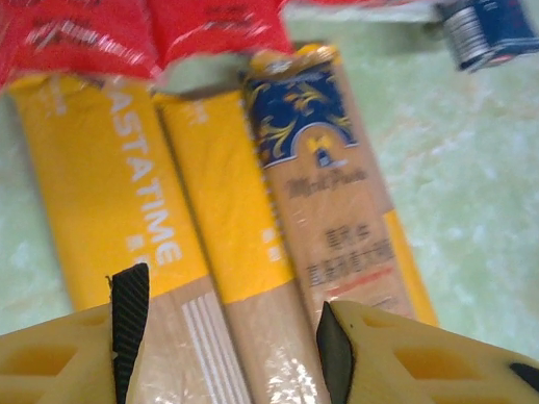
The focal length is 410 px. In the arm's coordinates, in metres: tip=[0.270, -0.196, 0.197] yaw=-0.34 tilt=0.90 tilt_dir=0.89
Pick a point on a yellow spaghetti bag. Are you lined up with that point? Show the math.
Yellow spaghetti bag: at (116, 204)
Spot straight below the gripper: (120, 297)
Gap right in the picture ≈ -0.011 m
Gap up in the picture ≈ 0.053 m
Picture right, in the arm's axes = (cos(yaw), sin(yaw)) = (cos(-0.34), sin(-0.34)) = (0.943, -0.333)
Picture up, in the arm's axes = (-sin(yaw), cos(yaw)) = (0.333, 0.943)
Move = gap right × picture right + gap up × picture up = -0.011 × (0.943, -0.333) + 0.053 × (0.333, 0.943) = (0.007, 0.054) m
Goal = tip + move = (0.270, -0.196) + (0.007, 0.054) = (0.277, -0.142) m
Length of the move = √(0.007² + 0.054²) = 0.054 m
Lined up (within 0.02 m)? 0.054 ≥ 0.02, so no
